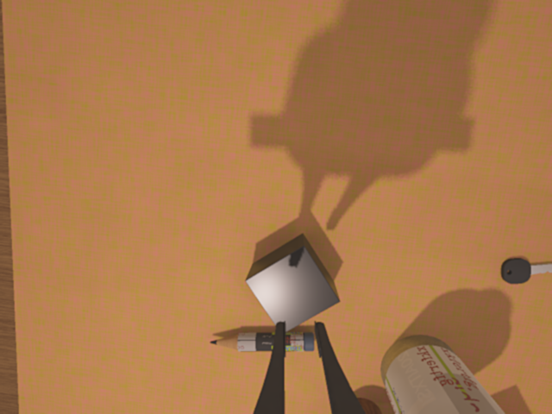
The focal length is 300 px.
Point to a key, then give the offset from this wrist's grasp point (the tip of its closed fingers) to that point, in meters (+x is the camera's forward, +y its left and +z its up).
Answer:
(521, 270), offset (0.064, -0.182, 0.019)

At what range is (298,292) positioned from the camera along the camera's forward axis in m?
0.218

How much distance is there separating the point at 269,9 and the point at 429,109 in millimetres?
143

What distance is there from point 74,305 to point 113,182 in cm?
12.3

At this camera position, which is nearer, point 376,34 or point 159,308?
point 376,34

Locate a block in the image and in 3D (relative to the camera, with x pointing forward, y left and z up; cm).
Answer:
[292, 283], at (21.7, -1.2, -5.5)

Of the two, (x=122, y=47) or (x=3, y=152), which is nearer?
(x=122, y=47)

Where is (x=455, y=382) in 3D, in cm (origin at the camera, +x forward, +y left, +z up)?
(20.1, -12.1, -11.8)

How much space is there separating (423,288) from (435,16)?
21.0 cm

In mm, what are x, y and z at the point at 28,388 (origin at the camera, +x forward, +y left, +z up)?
(292, 241, -177)

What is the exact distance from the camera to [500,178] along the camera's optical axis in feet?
0.764

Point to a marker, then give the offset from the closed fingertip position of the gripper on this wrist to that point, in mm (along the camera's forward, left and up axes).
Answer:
(266, 341), offset (77, 22, -45)

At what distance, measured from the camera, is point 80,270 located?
26.9 cm

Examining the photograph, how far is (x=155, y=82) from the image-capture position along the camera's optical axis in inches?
9.42

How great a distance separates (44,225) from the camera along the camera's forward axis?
0.868 feet

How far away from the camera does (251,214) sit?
0.822ft

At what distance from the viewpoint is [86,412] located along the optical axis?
292 millimetres

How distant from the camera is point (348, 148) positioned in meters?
0.237

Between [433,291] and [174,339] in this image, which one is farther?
[174,339]

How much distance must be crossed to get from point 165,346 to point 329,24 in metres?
0.305
